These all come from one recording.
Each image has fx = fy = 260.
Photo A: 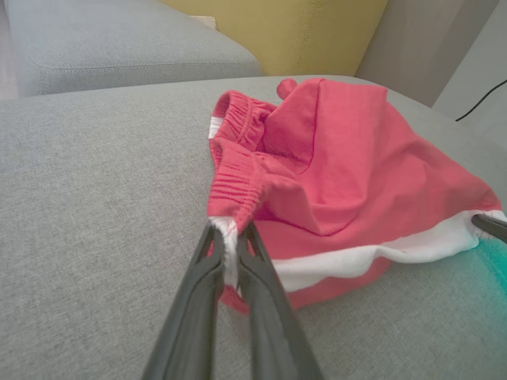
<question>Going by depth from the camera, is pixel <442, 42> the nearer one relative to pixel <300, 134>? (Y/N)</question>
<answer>N</answer>
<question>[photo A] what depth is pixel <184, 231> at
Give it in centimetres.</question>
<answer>Approx. 16.4 cm</answer>
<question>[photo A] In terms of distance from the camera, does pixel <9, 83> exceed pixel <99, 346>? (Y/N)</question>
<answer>Y</answer>
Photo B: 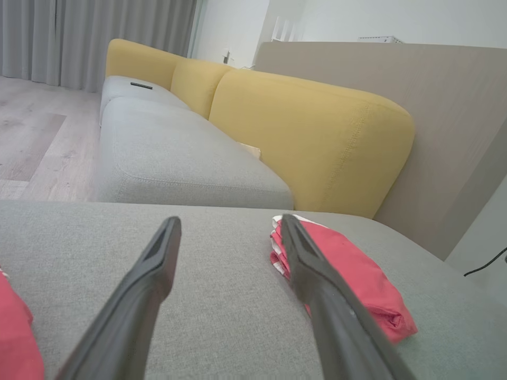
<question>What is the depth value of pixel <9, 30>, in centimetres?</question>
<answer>Approx. 242.3 cm</answer>
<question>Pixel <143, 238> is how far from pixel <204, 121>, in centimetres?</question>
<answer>Approx. 112.9 cm</answer>
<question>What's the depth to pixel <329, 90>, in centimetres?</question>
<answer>Approx. 89.8 cm</answer>
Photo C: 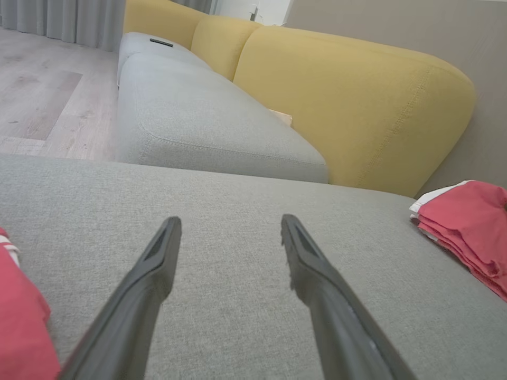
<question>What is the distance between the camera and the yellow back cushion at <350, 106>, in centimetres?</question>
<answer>Approx. 80.0 cm</answer>
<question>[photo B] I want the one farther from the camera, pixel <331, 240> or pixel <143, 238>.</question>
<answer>Pixel <331, 240></answer>
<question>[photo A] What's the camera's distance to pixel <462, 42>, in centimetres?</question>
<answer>Approx. 78.7 cm</answer>
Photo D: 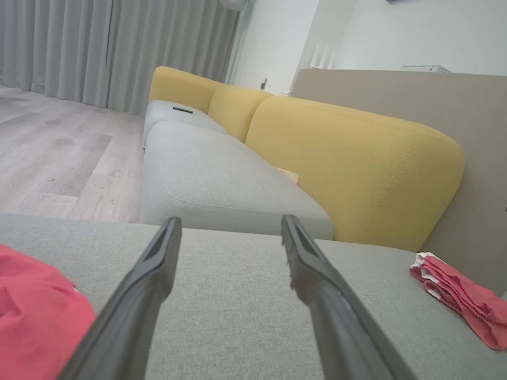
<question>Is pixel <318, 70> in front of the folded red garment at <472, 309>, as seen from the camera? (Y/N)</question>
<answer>N</answer>
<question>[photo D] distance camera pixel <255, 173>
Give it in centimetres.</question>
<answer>Approx. 93.3 cm</answer>
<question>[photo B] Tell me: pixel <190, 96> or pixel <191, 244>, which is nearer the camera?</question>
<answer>Pixel <191, 244></answer>
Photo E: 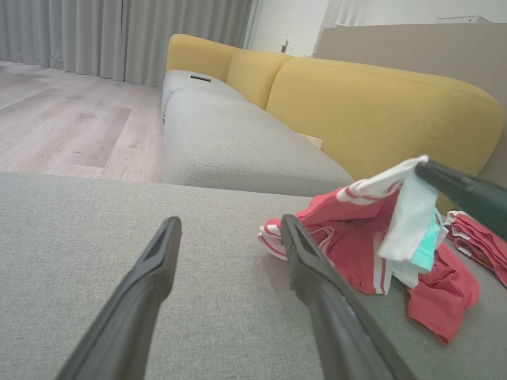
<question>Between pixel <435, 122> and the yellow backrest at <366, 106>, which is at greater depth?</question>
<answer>The yellow backrest at <366, 106></answer>
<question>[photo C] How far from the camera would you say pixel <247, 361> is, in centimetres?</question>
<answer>Approx. 15.9 cm</answer>
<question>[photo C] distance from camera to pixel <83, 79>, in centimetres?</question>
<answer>Approx. 174.6 cm</answer>
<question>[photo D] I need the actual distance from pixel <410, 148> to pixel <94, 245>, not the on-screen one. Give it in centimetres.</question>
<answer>Approx. 79.9 cm</answer>
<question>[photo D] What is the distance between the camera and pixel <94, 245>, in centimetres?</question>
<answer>Approx. 31.9 cm</answer>
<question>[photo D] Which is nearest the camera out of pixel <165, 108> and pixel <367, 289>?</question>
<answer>Pixel <367, 289></answer>
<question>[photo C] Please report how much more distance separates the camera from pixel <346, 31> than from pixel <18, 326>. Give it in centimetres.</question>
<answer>Approx. 116.6 cm</answer>
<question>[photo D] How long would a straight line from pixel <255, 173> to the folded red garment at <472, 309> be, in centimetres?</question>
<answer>Approx. 66.7 cm</answer>
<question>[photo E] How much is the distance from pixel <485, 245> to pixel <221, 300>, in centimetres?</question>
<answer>Approx. 45.0 cm</answer>
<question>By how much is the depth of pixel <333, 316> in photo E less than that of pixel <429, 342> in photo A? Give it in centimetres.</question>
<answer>9.9 cm</answer>
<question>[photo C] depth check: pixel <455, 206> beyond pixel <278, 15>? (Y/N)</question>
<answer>N</answer>
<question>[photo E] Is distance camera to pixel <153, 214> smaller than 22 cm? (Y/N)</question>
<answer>N</answer>
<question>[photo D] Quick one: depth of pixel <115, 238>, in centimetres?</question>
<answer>Approx. 34.7 cm</answer>
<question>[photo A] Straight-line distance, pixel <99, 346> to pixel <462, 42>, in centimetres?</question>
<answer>Approx. 108.0 cm</answer>
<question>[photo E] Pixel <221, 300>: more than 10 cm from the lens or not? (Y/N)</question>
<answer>Y</answer>
